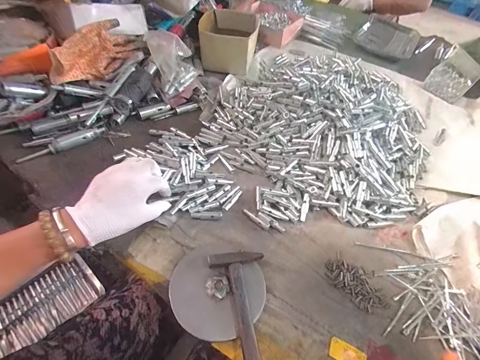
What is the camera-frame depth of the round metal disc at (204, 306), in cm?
36.9
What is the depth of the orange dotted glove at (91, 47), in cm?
55.8
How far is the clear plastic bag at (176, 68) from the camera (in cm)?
61.8
